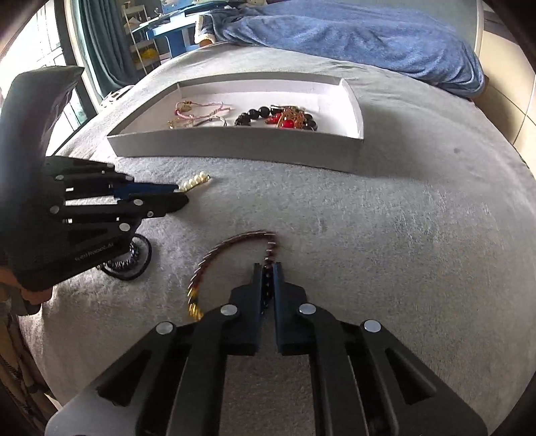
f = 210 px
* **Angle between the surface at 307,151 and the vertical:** 3 deg
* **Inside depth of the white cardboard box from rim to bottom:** 1.3 inches
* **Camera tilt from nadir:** 36 deg
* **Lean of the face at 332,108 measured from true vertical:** 87 deg
